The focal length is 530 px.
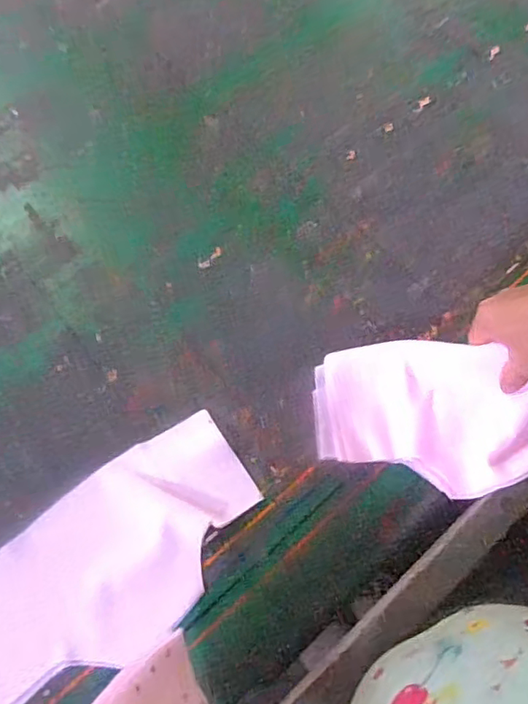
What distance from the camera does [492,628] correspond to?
36.9 cm

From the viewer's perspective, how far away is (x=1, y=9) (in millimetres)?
925

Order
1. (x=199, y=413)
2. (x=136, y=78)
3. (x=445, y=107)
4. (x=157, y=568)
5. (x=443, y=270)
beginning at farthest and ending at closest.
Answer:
(x=136, y=78)
(x=445, y=107)
(x=443, y=270)
(x=199, y=413)
(x=157, y=568)

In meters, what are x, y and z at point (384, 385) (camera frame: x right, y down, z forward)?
(0.126, 0.035, 0.553)

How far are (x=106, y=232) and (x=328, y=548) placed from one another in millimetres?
472

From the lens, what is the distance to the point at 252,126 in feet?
2.51

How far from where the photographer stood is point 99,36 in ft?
2.88

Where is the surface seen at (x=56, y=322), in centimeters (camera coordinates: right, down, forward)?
(-24.4, -3.5, 63.6)

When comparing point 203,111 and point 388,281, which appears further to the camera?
point 203,111

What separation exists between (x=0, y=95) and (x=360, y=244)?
1.998ft

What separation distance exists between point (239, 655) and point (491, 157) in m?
0.66

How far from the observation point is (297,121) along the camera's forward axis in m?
0.77

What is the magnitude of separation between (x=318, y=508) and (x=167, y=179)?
1.572 ft

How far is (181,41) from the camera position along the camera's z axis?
86.1 cm

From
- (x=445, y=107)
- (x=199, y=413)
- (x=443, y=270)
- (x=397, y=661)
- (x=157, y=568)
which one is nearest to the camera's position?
(x=397, y=661)

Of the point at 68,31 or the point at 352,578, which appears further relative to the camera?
the point at 68,31

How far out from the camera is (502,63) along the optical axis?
773 mm

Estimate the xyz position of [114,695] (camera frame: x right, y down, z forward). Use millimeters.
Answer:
(-89, 206, 324)

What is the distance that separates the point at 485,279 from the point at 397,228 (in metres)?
0.12

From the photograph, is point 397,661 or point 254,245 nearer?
point 397,661

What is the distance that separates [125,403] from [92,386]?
4.5cm

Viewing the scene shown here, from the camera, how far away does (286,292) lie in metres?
0.64

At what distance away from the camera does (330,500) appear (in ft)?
1.76
